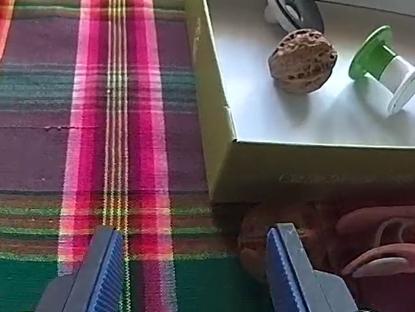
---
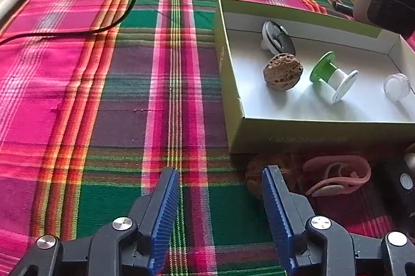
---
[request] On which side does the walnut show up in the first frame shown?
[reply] right
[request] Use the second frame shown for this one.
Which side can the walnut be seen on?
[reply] right
